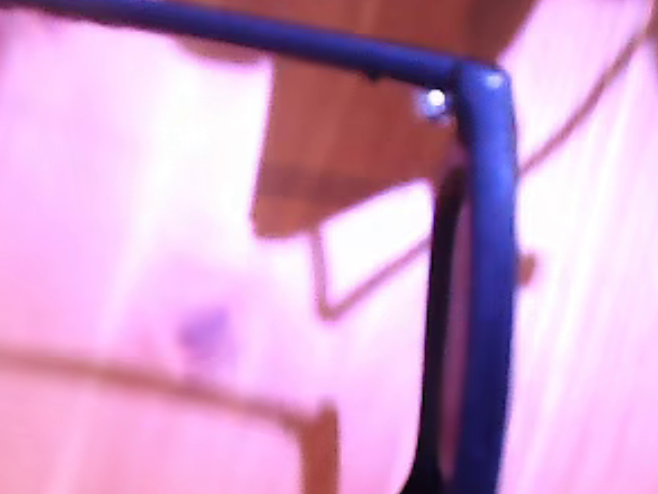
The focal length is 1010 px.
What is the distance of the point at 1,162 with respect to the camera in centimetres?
29.8

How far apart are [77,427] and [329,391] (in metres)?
0.07

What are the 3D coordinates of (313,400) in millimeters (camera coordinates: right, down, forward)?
(-5, 44, 291)

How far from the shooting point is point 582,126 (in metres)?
0.30

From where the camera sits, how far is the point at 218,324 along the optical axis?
294 millimetres

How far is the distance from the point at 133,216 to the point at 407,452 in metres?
0.10

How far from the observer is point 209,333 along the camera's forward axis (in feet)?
0.96

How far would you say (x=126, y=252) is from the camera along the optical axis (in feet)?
0.97

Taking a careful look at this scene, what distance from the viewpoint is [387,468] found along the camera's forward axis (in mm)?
289

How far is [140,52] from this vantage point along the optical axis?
0.30 metres

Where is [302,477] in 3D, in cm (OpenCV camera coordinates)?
(-0.8, 6.6, 28.9)

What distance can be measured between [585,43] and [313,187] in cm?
9.1

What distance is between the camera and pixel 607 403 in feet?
0.96

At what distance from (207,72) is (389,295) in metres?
0.08

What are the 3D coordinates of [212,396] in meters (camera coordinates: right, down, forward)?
(-0.034, 0.043, 0.291)

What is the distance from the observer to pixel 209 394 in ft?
0.95

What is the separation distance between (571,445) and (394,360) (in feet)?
0.19

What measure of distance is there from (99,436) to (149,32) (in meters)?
0.12
